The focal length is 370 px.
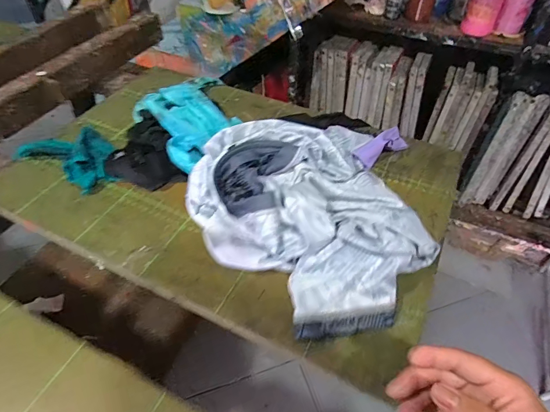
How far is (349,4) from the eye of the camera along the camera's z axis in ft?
4.84

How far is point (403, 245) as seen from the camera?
39.5 cm

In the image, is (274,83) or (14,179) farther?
(274,83)

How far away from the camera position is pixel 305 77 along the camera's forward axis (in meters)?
1.71

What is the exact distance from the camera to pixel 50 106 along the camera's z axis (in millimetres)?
680

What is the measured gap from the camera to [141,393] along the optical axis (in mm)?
341

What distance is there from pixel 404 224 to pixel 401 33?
4.400 ft

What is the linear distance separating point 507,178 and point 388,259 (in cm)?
152.3

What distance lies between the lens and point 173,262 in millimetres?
450

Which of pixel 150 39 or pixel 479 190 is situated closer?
pixel 150 39

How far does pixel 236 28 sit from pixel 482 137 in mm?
1097

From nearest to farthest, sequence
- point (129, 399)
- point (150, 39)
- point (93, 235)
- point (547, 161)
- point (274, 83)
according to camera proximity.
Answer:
point (129, 399), point (93, 235), point (150, 39), point (547, 161), point (274, 83)

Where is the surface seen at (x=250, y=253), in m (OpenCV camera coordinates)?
(-0.028, 0.055, 0.431)

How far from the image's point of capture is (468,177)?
5.419ft

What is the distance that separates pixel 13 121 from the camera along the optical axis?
2.084 ft

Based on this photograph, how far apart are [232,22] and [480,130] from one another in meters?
1.10

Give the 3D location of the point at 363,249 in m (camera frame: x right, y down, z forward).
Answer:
(0.097, 0.047, 0.405)

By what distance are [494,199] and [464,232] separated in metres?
0.20

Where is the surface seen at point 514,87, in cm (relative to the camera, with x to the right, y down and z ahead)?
(87.9, -43.7, 136.9)

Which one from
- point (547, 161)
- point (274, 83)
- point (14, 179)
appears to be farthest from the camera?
point (274, 83)

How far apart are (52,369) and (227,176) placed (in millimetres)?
281

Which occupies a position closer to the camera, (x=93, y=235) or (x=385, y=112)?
(x=93, y=235)

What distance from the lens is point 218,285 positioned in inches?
17.05
